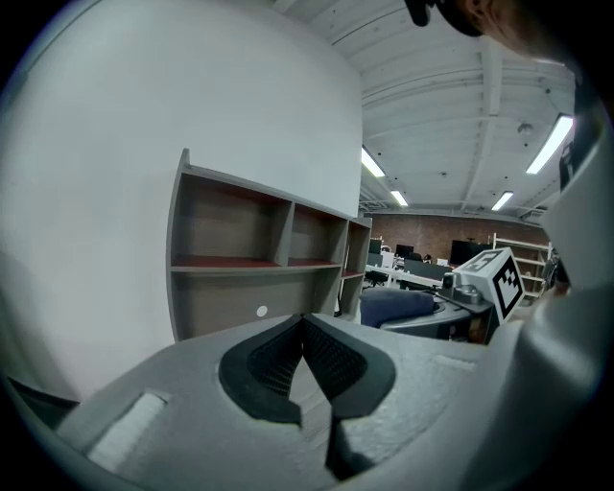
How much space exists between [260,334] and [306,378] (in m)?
0.490

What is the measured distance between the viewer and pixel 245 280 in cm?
50.1

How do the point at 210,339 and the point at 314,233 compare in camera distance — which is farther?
the point at 314,233

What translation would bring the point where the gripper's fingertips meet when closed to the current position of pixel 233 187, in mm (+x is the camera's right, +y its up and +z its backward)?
(-199, 202, -236)

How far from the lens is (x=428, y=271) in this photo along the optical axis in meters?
2.085

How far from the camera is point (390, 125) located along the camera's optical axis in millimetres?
1706

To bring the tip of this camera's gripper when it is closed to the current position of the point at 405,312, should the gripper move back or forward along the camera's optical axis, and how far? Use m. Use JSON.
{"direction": "forward", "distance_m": 0.022}

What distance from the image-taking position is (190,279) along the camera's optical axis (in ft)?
1.222

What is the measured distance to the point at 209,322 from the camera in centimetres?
41.8

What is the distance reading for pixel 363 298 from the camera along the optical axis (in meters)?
0.160

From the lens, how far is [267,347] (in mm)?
67

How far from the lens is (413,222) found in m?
4.794

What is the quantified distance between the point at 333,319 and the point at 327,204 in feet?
2.366

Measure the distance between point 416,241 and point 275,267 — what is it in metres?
5.995

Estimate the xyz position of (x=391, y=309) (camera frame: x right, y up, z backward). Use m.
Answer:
(0.094, -0.072, -0.137)

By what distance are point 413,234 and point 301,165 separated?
5.829 metres

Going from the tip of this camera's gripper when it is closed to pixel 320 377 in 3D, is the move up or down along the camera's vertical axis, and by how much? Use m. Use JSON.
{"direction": "down", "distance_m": 0.040}

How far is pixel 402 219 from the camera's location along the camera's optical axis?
5.013 metres

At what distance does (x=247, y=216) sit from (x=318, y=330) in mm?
477

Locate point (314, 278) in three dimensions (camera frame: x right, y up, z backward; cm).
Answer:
(4.3, -18.4, -74.7)

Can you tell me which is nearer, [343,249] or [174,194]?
[174,194]

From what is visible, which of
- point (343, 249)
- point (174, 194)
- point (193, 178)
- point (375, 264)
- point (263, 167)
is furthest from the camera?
point (375, 264)

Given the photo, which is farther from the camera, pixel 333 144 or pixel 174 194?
pixel 333 144

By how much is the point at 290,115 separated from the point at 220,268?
2.304 ft

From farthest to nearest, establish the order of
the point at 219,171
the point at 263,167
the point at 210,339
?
1. the point at 263,167
2. the point at 219,171
3. the point at 210,339

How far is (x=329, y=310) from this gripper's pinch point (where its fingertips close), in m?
0.653

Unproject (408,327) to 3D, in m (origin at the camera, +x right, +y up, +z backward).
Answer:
(0.104, -0.085, -0.117)
